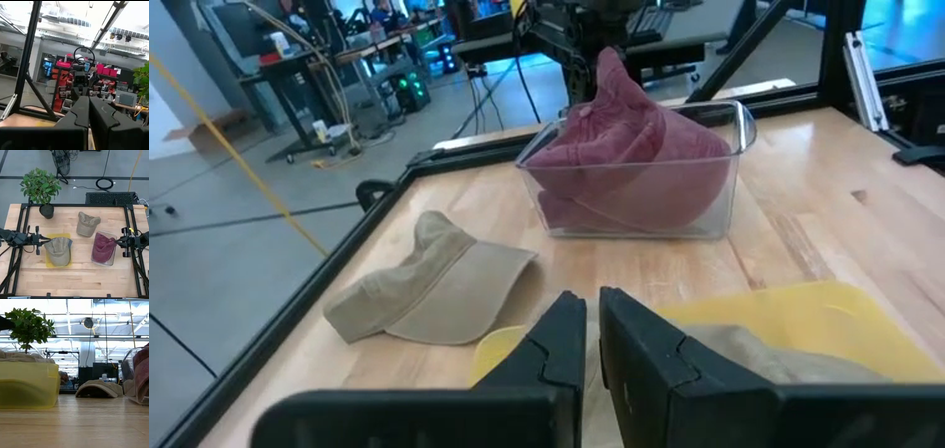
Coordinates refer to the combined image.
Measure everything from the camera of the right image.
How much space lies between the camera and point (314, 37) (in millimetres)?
3835

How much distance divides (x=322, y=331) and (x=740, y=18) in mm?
1202

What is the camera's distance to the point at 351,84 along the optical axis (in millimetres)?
4339

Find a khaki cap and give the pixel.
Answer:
(746, 355)

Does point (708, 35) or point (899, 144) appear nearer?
point (899, 144)

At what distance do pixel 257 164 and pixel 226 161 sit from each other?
2.207 feet

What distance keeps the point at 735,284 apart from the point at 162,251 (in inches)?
158.84

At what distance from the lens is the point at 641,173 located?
1.310 ft

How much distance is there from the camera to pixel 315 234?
266.0 centimetres

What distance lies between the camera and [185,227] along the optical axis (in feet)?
10.893

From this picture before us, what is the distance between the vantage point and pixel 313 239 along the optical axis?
2605mm

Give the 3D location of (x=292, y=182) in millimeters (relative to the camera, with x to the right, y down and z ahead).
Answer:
(-2382, -424, 3690)

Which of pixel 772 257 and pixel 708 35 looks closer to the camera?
pixel 772 257

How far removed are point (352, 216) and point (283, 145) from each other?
2235 mm

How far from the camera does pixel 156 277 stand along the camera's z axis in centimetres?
264.1

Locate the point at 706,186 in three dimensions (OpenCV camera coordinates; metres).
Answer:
(0.155, -0.042, 0.397)

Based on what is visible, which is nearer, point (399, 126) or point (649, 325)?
point (649, 325)

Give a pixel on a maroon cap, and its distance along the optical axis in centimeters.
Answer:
[628, 156], 40.5 centimeters

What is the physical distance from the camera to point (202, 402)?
0.372 metres
